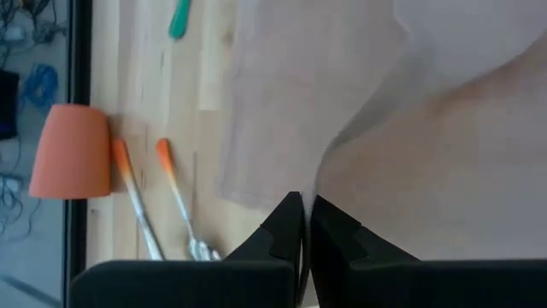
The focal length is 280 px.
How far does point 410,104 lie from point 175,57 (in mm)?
246

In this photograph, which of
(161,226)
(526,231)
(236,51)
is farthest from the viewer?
(161,226)

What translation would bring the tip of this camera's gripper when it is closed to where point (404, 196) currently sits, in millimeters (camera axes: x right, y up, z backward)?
(90, -12, -104)

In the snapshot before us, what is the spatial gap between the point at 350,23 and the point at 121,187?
1.044 ft

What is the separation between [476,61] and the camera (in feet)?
0.619

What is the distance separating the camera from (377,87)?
22.1 cm

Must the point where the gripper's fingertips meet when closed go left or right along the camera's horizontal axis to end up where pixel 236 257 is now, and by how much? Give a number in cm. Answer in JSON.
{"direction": "left", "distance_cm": 1.8}

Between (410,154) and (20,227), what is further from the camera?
(20,227)

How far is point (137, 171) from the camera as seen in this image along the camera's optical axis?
1.097 feet

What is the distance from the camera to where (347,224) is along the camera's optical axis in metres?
0.076

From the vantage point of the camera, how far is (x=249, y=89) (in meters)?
0.270

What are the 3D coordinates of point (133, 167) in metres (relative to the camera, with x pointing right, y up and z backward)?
(-0.173, -0.013, -0.336)

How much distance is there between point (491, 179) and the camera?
0.625 feet

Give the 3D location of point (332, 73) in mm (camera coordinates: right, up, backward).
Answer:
(49, 72, -238)

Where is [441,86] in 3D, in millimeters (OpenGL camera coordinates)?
(121, 51, -199)

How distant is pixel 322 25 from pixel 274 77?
61mm

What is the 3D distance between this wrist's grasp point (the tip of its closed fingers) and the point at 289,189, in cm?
14.8

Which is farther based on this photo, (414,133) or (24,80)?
(24,80)

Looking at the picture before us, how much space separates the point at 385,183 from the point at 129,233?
305 mm

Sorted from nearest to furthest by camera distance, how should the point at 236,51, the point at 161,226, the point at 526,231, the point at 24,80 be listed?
the point at 526,231
the point at 236,51
the point at 161,226
the point at 24,80

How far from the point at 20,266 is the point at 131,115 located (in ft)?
7.828

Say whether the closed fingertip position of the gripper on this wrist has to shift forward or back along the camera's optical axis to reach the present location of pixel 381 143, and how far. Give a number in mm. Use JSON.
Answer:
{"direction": "forward", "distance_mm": 112}

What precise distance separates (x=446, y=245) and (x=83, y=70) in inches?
17.66

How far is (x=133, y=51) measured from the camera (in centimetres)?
33.3

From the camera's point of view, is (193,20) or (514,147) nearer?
(514,147)

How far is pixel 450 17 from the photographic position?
19.3 centimetres

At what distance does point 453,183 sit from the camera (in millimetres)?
201
